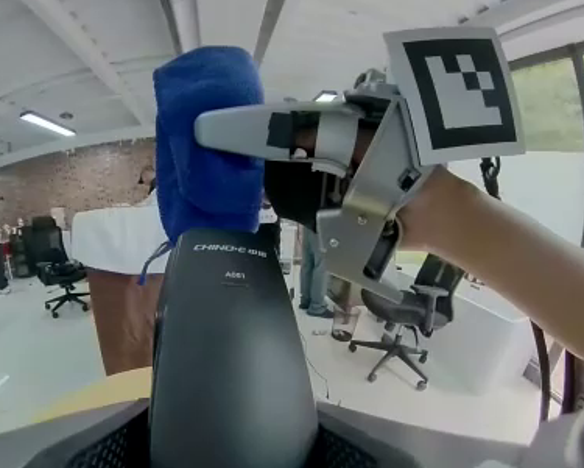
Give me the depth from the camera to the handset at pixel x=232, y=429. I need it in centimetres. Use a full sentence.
The handset at pixel x=232, y=429 sits 6.1 centimeters from the camera.

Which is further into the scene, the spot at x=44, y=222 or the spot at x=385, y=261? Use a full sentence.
Between the spot at x=44, y=222 and the spot at x=385, y=261, the more distant from the lens is the spot at x=44, y=222.

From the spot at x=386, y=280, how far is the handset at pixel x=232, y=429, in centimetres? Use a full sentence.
The 3D distance between the spot at x=386, y=280 and the handset at pixel x=232, y=429 comes to 13.3 centimeters.

